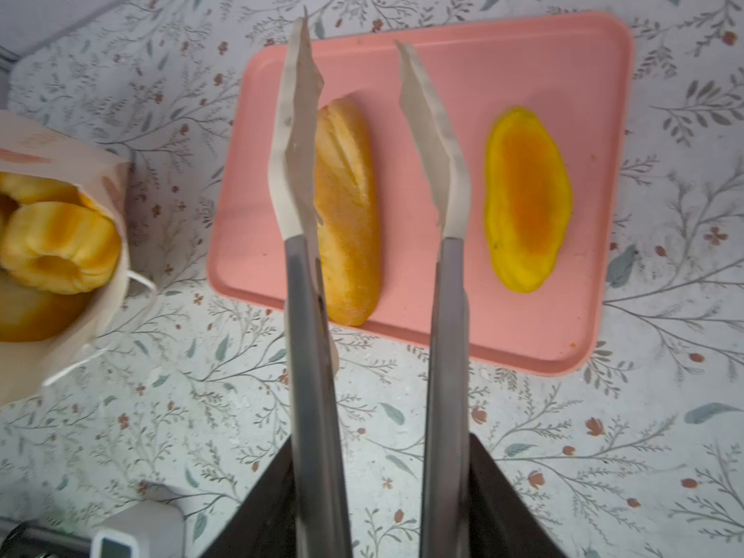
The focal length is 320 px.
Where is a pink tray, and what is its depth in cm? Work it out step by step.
Pixel: (554, 66)
Opposite edges: (471, 24), (502, 365)
Apparent size = sqrt((502 - 471)^2 + (365 - 24)^2) = 342 px
Physical size ≈ 28.2 cm
Depth = focal length * physical size / apparent size = 320 * 28.2 / 342 = 26.4 cm
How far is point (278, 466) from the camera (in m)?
0.078
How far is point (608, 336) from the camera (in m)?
0.238
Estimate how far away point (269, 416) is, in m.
0.329
